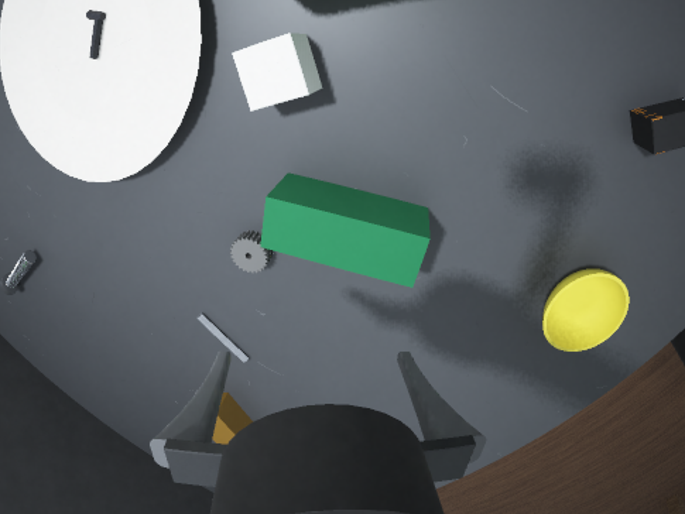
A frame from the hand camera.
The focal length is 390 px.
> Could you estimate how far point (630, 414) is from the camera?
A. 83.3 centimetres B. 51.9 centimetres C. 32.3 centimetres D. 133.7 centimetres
D.
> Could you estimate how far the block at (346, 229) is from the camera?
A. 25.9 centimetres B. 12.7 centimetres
A.
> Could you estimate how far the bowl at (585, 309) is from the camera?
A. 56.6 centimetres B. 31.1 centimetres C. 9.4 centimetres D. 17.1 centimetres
B.
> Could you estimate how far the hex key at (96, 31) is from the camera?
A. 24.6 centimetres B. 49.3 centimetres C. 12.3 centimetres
A.
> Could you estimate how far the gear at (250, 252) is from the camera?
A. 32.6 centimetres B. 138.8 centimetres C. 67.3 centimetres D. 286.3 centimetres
A.
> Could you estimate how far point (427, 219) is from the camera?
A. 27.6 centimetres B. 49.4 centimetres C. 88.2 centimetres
A.
